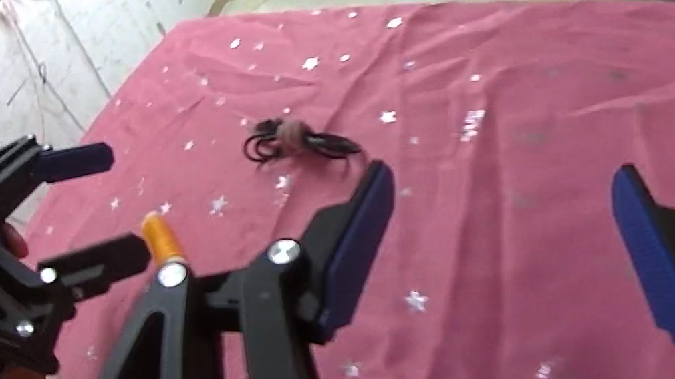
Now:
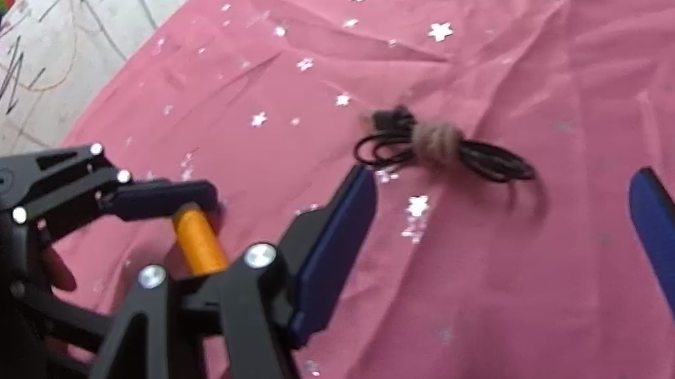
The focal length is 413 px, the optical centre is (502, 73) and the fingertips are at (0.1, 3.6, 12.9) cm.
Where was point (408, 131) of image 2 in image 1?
[275, 130]
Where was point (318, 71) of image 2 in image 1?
[229, 105]
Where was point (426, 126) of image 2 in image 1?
[286, 125]
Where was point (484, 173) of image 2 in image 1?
[323, 153]
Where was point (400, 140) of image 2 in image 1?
[271, 137]
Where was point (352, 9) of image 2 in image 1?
[254, 57]
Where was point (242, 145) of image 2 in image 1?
[179, 165]
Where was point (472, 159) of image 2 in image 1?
[316, 145]
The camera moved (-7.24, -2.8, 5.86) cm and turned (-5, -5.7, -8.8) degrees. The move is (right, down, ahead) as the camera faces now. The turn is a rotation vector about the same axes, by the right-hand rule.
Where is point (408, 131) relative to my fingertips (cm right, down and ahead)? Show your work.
In image 1: (275, 130)
Lens distortion: too large to triangulate
Depth: about 16.7 cm
Right of the camera = (x - centre x) * depth / focal length = (408 - 502) * 16.7 / 413 = -3.8 cm
Down from the camera = (y - centre y) * depth / focal length = (131 - 73) * 16.7 / 413 = 2.3 cm
From the fingertips = (right, down, depth) - fingertips = (-3.8, 2.3, 16.7) - (0.1, 3.6, 12.9) = (-3.9, -1.3, 3.8) cm
Between the fingers? no
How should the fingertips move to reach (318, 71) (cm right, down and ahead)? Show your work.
In image 1: (229, 105)
Lens distortion: large, but it mostly cancels out here
Corrected for the turn = (229, 105) rotated by (5, 5.7, 8.8) degrees = (285, 31)
Shift in y = 31 - 71 = -40 px
Pixels from centre = 31 - 73 = -42 px
Depth = (focal length * move down - pixels from centre * move ahead) / shift = (413 * (-2.8) - (-42) * 5.86) / (-40) = (-1156.4 - (-246.12)) / (-40) = -910.28 / (-40) = 22.8 cm
Right of the camera: about -11.0 cm
Down from the camera: about -0.1 cm
From the fingertips = (right, down, depth) - fingertips = (-11.0, -0.1, 22.8) - (0.1, 3.6, 12.9) = (-11.1, -3.7, 9.9) cm
Between the fingers? no
